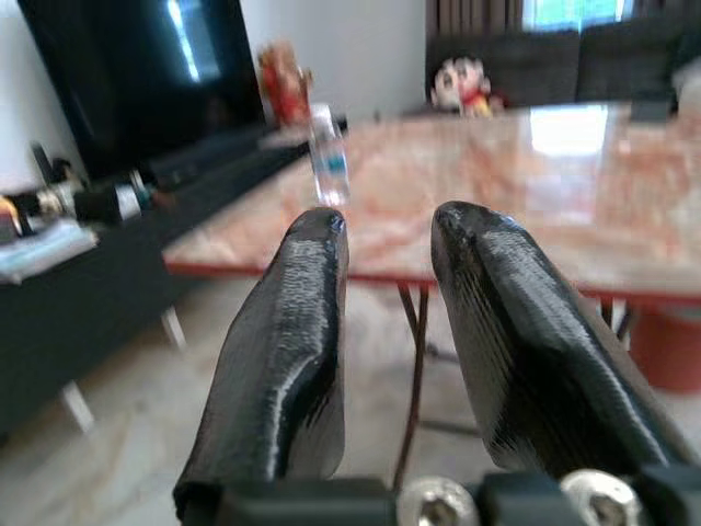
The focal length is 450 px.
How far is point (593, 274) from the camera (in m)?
0.394
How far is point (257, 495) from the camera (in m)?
0.054
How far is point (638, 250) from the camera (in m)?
0.420
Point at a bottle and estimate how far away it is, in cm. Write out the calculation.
Pixel: (326, 164)
Endpoints: (312, 157), (344, 152)
Apparent size = √((344 − 312)² + (157 − 152)²) = 32 px
Actual size ≈ 5.0 cm
Depth = focal length × actual size ÷ apparent size = 450 × 5.0 ÷ 32 = 70.3 cm
